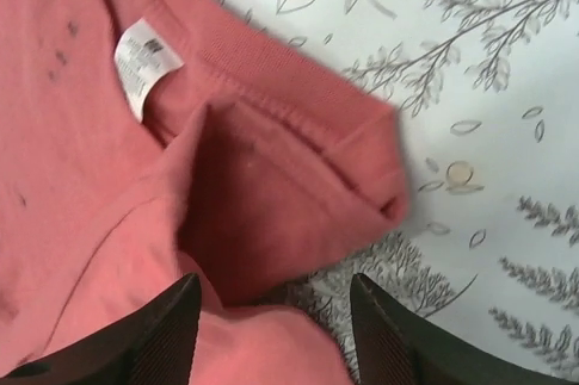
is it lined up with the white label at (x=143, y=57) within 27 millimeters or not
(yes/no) no
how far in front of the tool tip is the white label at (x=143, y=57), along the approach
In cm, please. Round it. 8
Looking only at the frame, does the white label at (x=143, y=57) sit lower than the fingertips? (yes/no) no
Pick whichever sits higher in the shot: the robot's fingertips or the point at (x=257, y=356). the robot's fingertips
